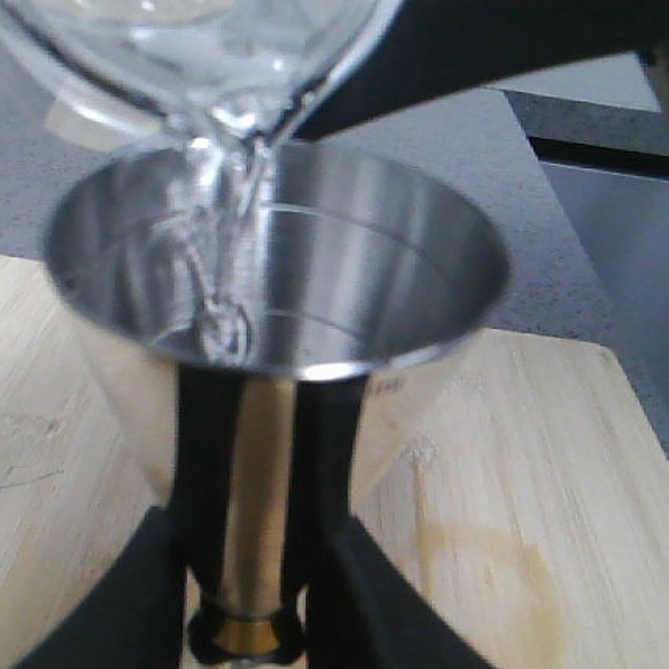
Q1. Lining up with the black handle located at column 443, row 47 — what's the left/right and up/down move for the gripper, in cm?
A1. Right 2.4 centimeters and up 7.2 centimeters

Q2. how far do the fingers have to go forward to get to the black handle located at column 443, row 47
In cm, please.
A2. Approximately 0.5 centimeters

